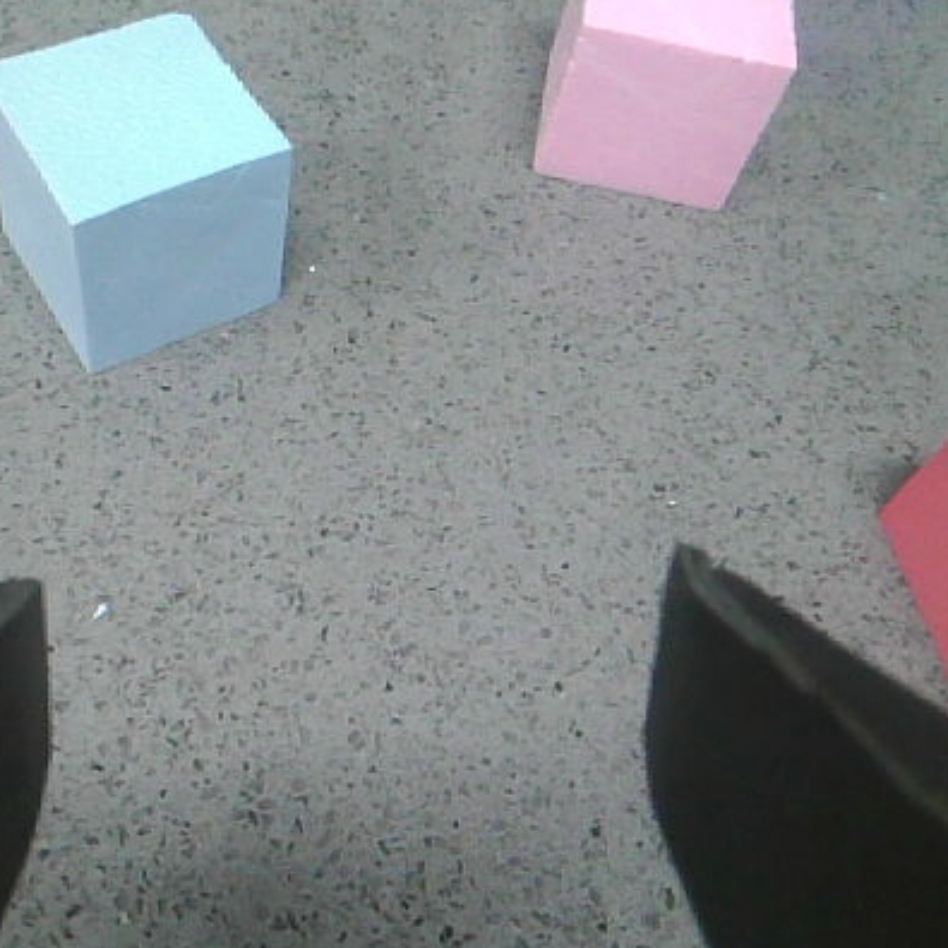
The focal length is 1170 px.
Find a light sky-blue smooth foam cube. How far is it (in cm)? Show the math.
Location: (142, 166)
Opposite edges: (96, 34), (195, 332)
Span in pixels = √((195 - 96)² + (332 - 34)²) = 314 px
Actual span ≈ 8.3 cm
Depth = focal length × actual span / span in pixels = 1170 × 8.3 / 314 = 30.9 cm
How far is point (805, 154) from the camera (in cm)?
40.4
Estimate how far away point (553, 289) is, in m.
0.36
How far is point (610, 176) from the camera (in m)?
0.38
